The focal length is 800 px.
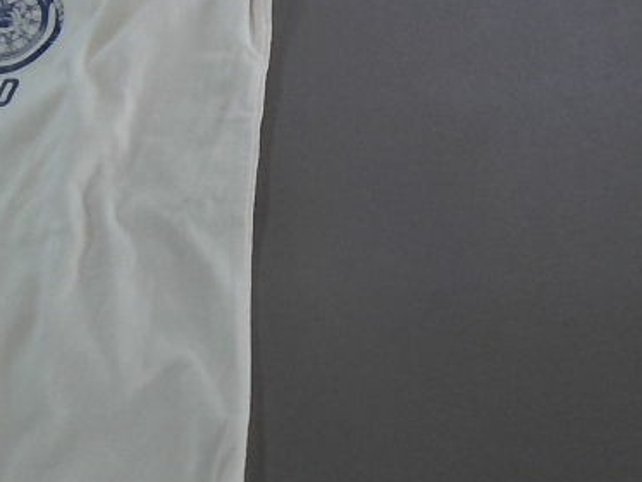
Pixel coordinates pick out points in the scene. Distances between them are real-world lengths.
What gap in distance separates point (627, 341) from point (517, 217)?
0.215 feet

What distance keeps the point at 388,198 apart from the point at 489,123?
5.5 centimetres

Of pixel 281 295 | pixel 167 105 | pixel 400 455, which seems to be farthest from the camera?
pixel 167 105

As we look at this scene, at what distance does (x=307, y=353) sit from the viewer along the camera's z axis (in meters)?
0.313

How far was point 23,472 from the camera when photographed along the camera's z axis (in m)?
0.309

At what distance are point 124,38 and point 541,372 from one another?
0.748 feet

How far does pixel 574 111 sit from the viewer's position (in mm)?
330

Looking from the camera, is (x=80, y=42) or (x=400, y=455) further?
(x=80, y=42)

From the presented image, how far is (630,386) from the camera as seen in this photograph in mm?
293

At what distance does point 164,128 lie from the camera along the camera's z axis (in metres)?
0.346

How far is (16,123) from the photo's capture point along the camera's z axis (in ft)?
1.162

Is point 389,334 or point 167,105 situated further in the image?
point 167,105

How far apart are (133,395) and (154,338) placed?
23 millimetres

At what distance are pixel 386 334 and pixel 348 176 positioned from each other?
0.227ft

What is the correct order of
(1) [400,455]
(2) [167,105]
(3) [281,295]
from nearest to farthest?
(1) [400,455] < (3) [281,295] < (2) [167,105]

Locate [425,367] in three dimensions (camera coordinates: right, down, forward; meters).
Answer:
(0.041, 0.049, 0.305)

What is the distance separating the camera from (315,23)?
0.358m

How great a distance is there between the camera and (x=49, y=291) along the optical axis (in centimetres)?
32.8

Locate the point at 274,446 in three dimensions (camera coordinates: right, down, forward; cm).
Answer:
(-1.7, 7.8, 30.4)

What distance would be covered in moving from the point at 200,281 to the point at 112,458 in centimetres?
7.4

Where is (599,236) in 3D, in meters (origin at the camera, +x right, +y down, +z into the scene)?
(0.112, -0.002, 0.312)

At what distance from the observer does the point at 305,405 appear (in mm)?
307

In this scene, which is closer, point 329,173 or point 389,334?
point 389,334
